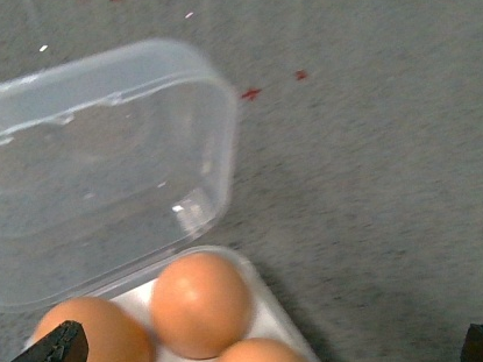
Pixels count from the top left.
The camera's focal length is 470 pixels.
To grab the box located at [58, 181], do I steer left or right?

My answer: left.

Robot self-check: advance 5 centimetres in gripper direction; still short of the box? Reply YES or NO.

YES.

